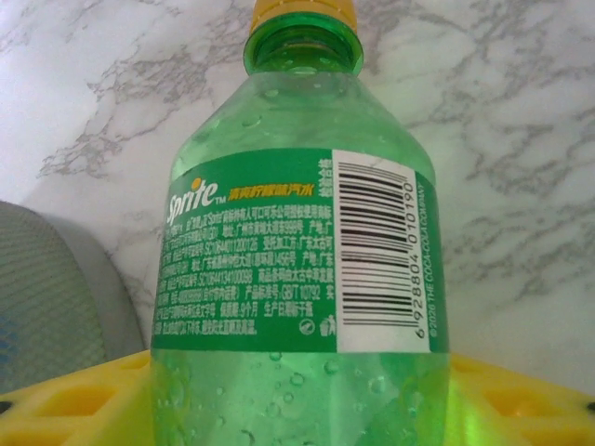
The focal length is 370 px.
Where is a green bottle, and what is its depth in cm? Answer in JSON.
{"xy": [300, 334], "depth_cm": 5.9}
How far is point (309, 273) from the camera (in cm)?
6.2
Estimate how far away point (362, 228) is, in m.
0.066
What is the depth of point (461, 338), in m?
0.093
